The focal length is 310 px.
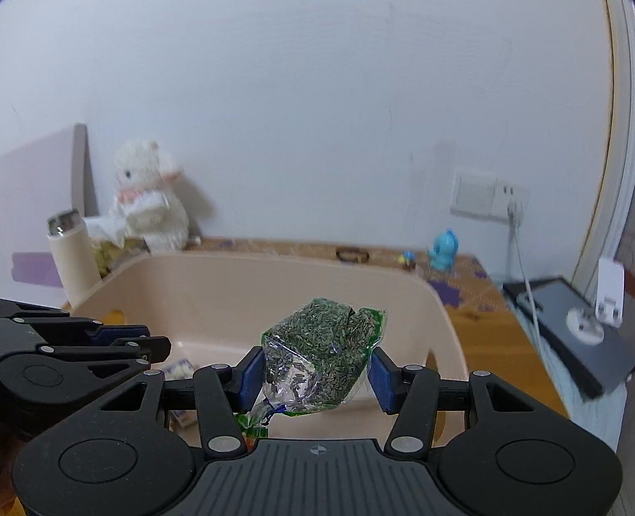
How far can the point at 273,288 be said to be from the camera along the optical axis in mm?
298

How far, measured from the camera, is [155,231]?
49.8 cm

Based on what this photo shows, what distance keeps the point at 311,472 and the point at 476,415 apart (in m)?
0.044

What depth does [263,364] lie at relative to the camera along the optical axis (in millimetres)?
120

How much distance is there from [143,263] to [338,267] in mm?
200

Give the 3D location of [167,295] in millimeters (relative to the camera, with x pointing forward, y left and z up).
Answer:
(311, 165, -39)

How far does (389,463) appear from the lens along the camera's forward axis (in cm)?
4.9

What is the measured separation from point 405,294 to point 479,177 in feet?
1.303

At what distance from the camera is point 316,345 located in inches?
5.10

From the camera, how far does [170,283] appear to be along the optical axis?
306 millimetres

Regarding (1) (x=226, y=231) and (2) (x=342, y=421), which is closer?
(2) (x=342, y=421)

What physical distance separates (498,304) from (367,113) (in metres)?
0.394

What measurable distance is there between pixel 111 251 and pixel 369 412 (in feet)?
1.458

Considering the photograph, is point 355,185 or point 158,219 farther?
point 355,185

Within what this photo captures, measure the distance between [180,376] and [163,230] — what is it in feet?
1.082

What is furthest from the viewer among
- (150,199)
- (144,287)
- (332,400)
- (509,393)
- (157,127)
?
(157,127)

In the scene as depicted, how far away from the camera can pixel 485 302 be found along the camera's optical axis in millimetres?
446

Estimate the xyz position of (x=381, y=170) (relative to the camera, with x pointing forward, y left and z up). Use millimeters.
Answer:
(549, -117, 162)

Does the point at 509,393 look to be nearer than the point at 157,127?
Yes

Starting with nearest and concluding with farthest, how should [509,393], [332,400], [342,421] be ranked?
[509,393] < [332,400] < [342,421]

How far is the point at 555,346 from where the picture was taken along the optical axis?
415mm

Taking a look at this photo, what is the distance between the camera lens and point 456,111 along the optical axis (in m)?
0.481

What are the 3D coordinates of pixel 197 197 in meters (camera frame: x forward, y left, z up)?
(0.597, 0.246, 0.129)
